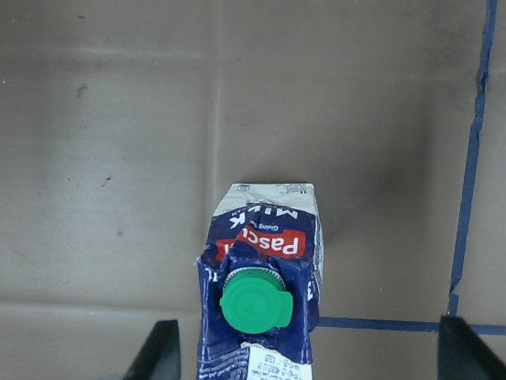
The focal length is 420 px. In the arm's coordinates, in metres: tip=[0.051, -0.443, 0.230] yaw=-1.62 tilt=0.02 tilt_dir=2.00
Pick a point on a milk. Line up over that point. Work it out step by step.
Milk: at (259, 312)
Going straight down, the gripper lands at: (301, 282)
Offset right in the image ≈ -0.021 m
Offset up in the image ≈ -0.014 m
Image right, in the arm's axes = (cos(yaw), sin(yaw)) = (cos(-1.62), sin(-1.62)) = (-0.049, -0.999)
Image up, in the arm's axes = (-sin(yaw), cos(yaw)) = (0.999, -0.049)
Move = offset right · image right + offset up · image up = -0.021 · (-0.049, -0.999) + (-0.014) · (0.999, -0.049) = (-0.013, 0.022) m
New position = tip + move = (0.051, -0.443) + (-0.013, 0.022) = (0.038, -0.421) m
Distance to move = √((-0.013)² + 0.022²) = 0.026 m
Lined up before moving (within 0.02 m)? 0.026 ≥ 0.02, so no
